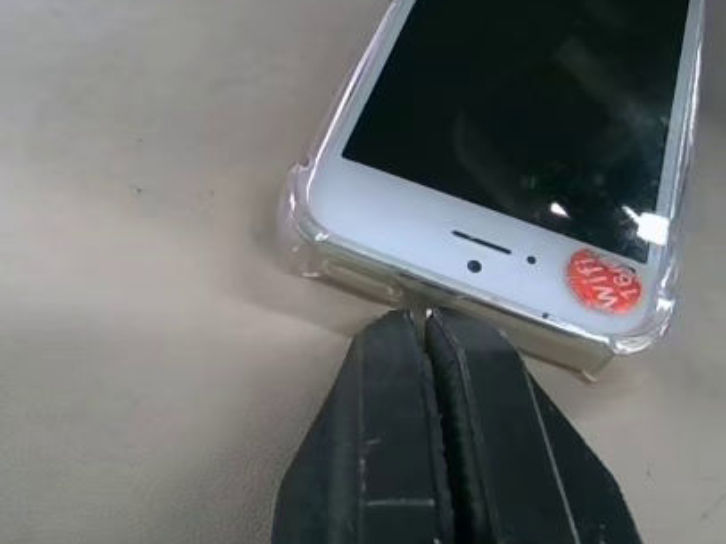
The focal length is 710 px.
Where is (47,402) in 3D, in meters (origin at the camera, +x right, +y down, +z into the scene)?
(-0.043, 0.018, 0.093)

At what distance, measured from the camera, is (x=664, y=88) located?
0.420 ft

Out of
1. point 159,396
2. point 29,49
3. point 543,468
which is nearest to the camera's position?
point 543,468

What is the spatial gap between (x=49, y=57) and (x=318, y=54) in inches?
1.87

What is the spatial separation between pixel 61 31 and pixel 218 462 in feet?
0.28

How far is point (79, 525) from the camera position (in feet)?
0.28

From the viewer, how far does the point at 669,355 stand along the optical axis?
112 millimetres

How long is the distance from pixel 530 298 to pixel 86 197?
70 mm

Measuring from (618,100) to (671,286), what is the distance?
0.120 ft

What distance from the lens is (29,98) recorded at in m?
0.12

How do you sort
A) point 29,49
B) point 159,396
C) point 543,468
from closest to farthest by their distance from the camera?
point 543,468, point 159,396, point 29,49

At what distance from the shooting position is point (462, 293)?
4.02 inches

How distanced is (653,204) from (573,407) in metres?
0.04

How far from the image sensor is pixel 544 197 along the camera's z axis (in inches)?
4.44

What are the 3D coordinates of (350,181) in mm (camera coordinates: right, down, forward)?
(-2, -14, 107)

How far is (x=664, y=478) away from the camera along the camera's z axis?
10.0 centimetres

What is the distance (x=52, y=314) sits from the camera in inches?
3.94

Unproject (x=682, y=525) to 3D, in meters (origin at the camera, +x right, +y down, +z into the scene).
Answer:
(0.045, 0.036, 0.097)

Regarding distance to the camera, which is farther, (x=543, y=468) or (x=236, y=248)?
(x=236, y=248)

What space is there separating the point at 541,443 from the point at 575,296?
0.140 feet

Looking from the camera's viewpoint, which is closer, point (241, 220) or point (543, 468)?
point (543, 468)

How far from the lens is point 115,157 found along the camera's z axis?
0.12 meters
